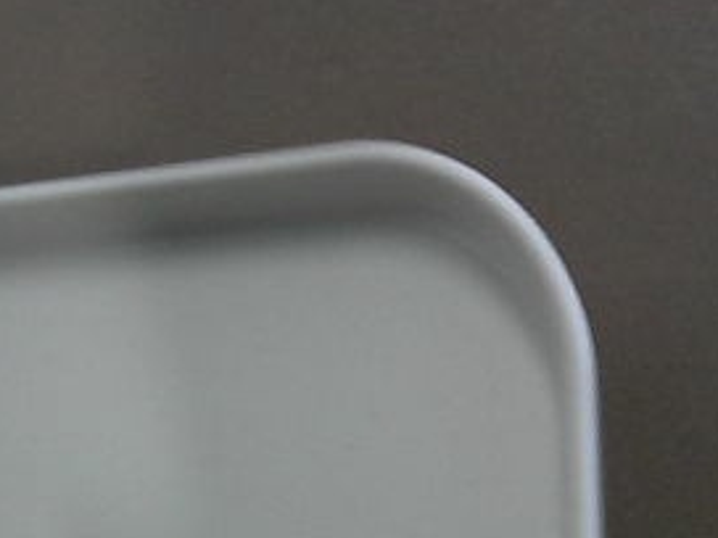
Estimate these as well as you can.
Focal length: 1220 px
1. Depth of point <260, 14> minus depth of point <692, 241>, in cm? Just the number.
3.5
2. camera to point <64, 418> distance pls
[cm] Just the number.
23.2
3. How far is point <555, 3> from me, looking through this camera, in cm? Just the number.
21.8
4. Compare the depth of point <56, 106> and point <558, 32>. Which is farther?
point <56, 106>
5. Quick sanity check: point <217, 17> more than 38 centimetres out from the camera? Return a boolean.
false
